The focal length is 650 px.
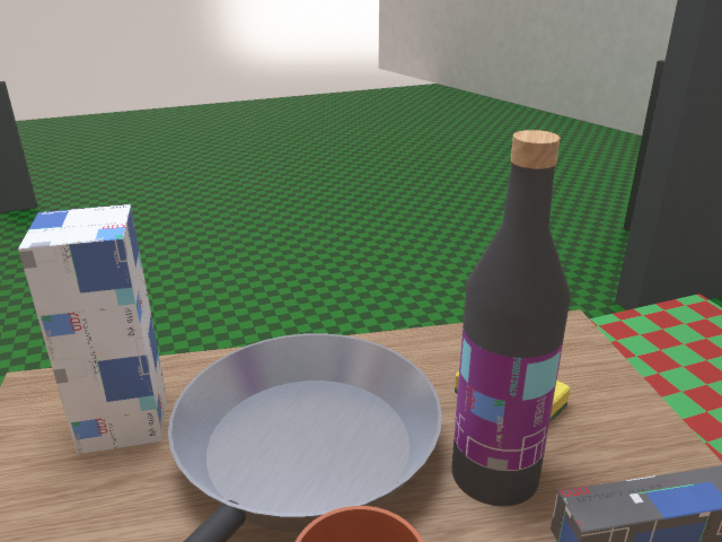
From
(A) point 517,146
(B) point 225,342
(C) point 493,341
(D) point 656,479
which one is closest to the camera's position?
(A) point 517,146

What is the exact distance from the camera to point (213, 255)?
2.551 metres

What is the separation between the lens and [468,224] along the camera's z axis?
2803 millimetres

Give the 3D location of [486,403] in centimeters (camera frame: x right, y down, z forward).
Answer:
(9.6, 10.1, 49.1)

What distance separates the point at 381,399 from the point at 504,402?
0.623 feet

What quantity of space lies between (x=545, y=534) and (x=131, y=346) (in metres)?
0.373

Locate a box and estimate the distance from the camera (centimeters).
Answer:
[97,325], 53.5 centimeters

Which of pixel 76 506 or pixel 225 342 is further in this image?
pixel 225 342

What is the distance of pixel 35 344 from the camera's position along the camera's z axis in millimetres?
2013

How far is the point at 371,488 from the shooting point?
1.795 feet

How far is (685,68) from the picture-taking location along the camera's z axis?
69.81 inches

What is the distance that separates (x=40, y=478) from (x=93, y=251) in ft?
0.715

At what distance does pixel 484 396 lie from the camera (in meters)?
0.490

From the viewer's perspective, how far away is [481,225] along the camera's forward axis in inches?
109.89

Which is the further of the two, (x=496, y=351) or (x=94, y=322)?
(x=94, y=322)

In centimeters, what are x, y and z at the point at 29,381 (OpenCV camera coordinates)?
(-35.2, 11.7, 68.6)

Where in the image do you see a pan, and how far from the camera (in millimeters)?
(301, 430), 610 millimeters

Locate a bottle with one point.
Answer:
(512,338)

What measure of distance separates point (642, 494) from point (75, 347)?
0.467 m

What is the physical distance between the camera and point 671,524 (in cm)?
47.4
